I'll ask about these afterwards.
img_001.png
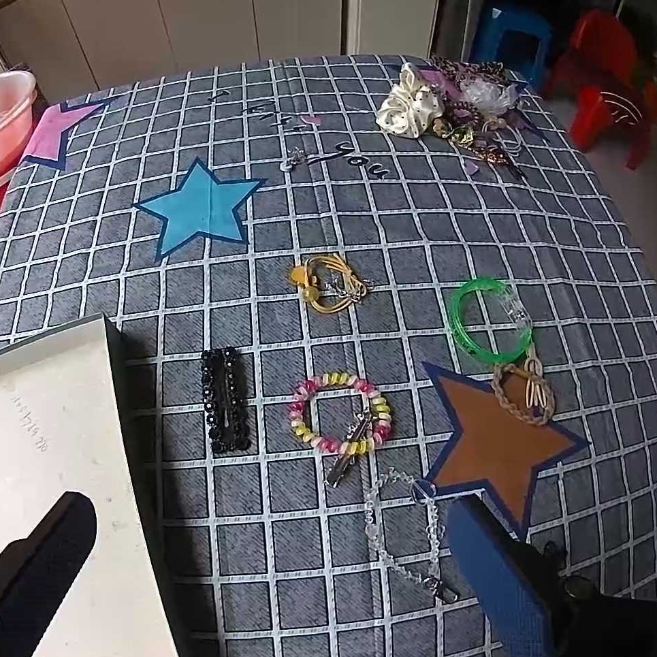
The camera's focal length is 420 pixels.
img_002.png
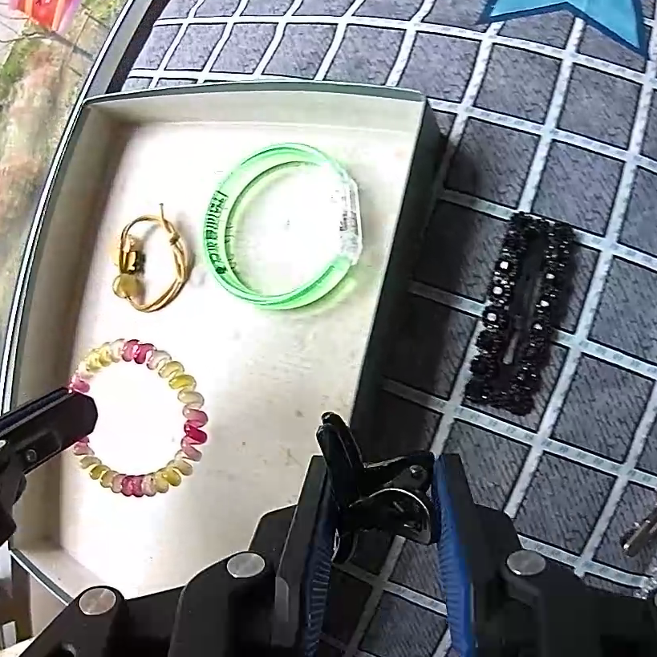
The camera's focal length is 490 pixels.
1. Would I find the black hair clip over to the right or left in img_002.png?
right
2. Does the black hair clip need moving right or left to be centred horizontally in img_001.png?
right
